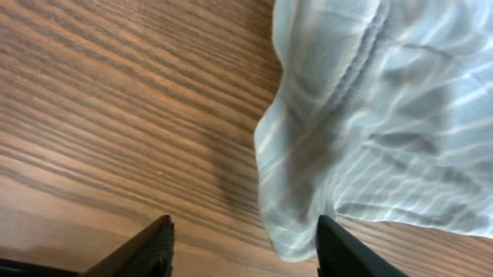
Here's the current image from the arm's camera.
L/R of the striped cloth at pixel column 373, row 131 w.r.t. gripper: right
the striped cloth along-axis offset from the fingertips: 30 mm
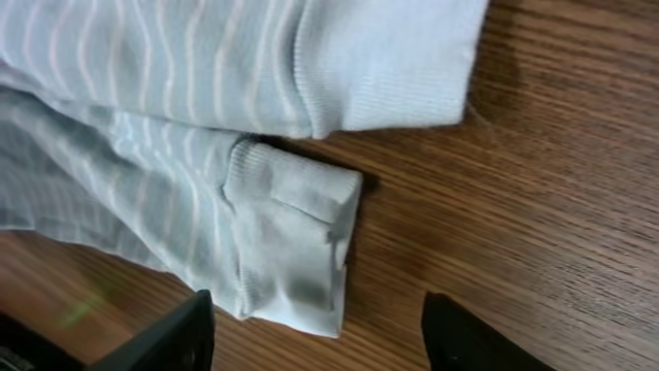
L/R of the cloth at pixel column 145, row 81 w.r.t. gripper: left
the ribbed cuff at pixel column 291, row 195 along-axis offset from the fingertips: 13 mm
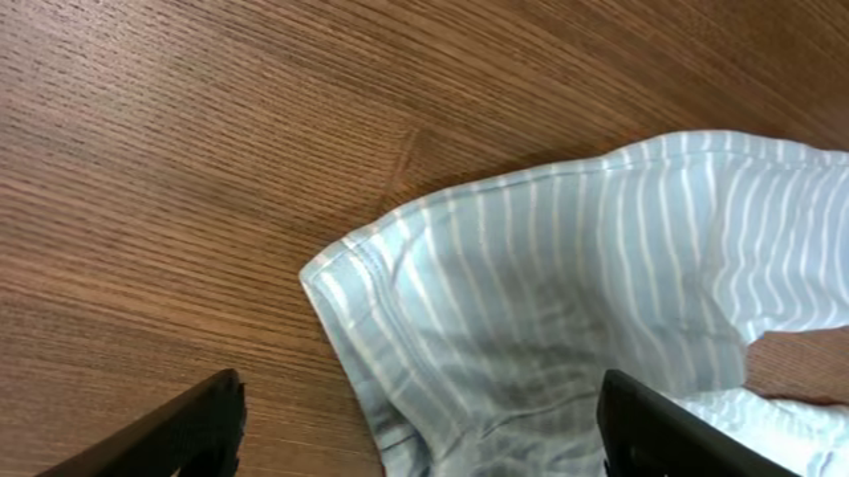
L/R of the striped cloth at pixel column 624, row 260 w.r.t. gripper: right
the striped cloth along-axis offset from the fingertips: 94 mm
